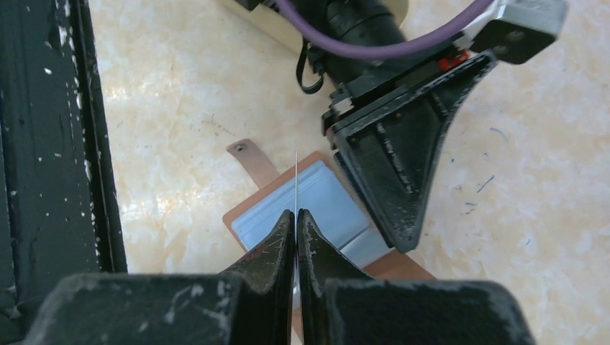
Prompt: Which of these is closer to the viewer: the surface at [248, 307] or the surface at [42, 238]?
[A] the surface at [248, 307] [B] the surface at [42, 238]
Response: A

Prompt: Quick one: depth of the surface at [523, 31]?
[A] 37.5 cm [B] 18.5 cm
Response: B

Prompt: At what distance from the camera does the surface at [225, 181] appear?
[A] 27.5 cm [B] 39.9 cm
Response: A

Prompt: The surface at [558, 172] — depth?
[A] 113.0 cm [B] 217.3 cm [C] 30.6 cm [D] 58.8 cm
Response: C

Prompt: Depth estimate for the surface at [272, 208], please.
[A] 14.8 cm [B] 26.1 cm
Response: B

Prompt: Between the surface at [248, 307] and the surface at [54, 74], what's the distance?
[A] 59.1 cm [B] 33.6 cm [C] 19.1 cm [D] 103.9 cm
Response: B

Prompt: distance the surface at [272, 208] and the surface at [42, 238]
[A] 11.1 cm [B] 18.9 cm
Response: B

